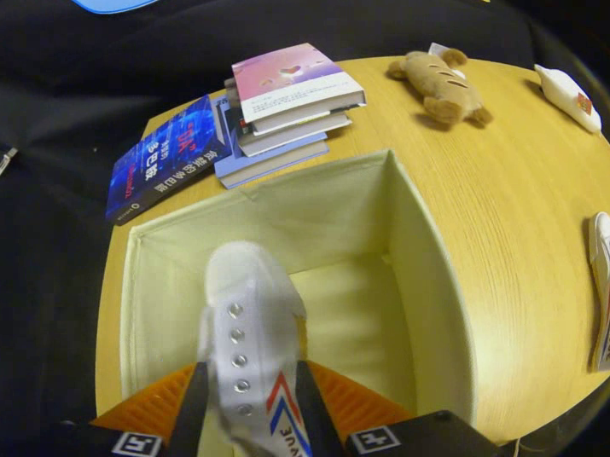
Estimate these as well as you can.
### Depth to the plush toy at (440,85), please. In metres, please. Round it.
Looks like 0.33 metres.

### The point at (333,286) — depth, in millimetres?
About 290 millimetres.

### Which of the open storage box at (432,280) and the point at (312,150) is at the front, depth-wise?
The open storage box at (432,280) is nearer the lens.

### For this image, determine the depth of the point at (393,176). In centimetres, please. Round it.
Approximately 17 centimetres.

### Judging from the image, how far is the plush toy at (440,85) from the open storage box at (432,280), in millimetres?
They're about 360 millimetres apart.

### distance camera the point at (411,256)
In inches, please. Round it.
About 7 inches from the camera.

